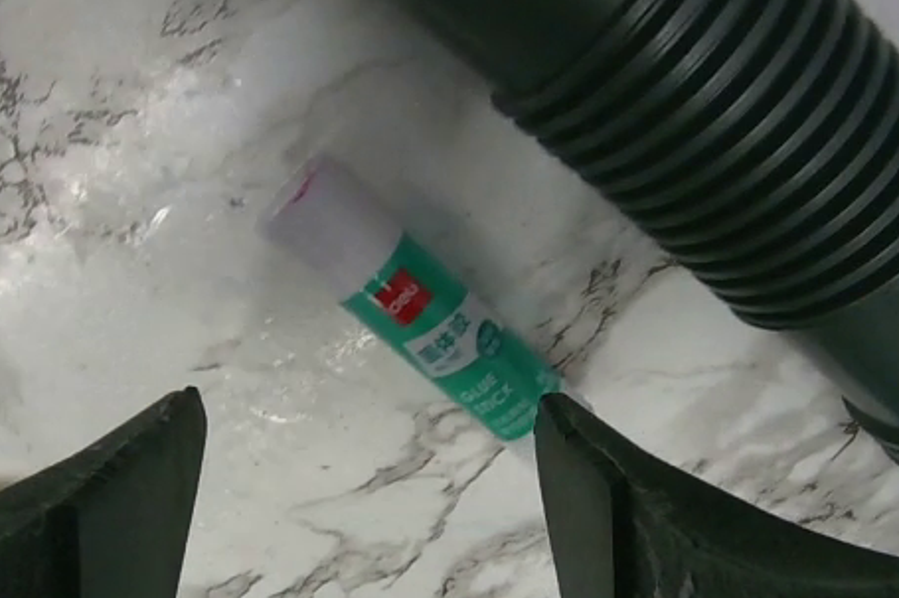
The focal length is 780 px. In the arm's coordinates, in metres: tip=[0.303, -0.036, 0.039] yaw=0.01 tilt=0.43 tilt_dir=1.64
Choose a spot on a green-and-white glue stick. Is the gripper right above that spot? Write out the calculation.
Green-and-white glue stick: pixel (431, 328)
Going straight down, the gripper lands at: (374, 348)
Error right in the image ~ 0.012 m
Error up in the image ~ 0.013 m
Image right, in the arm's axes = (cos(yaw), sin(yaw)) = (cos(0.01), sin(0.01)) = (1.000, 0.010)
Image up, in the arm's axes = (-sin(yaw), cos(yaw)) = (-0.010, 1.000)
Move = error right * image right + error up * image up = 0.012 * (1.000, 0.010) + 0.013 * (-0.010, 1.000) = (0.012, 0.013) m
Goal = tip + move = (0.303, -0.036) + (0.012, 0.013) = (0.315, -0.023) m
Length of the move = sqrt(0.012**2 + 0.013**2) = 0.018 m
Lined up (within 0.02 m)? 0.018 < 0.02, so yes
